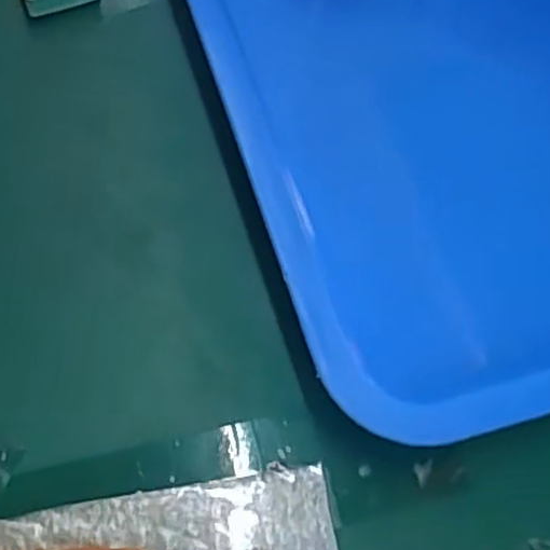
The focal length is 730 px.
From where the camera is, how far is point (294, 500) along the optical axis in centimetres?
27.6

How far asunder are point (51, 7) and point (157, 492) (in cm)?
23.8

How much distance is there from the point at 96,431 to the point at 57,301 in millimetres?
56

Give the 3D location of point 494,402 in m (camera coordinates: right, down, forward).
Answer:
(0.075, 0.043, 0.264)

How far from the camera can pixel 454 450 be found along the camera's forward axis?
0.291 m

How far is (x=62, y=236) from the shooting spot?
314mm

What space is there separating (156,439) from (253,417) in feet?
0.125

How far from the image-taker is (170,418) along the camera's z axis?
284mm

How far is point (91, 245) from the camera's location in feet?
1.025

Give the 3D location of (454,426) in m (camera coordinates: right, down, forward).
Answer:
(0.060, 0.051, 0.260)

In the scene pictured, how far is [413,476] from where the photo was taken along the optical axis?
0.934ft

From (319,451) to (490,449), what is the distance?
6.5cm

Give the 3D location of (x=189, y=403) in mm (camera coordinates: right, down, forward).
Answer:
(-34, 50, 287)

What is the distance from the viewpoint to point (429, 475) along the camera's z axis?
286 millimetres

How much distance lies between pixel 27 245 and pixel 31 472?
9.5 centimetres

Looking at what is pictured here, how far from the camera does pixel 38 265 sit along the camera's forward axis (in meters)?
0.305

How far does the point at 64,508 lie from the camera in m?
0.268

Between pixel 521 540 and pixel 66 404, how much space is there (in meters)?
0.173
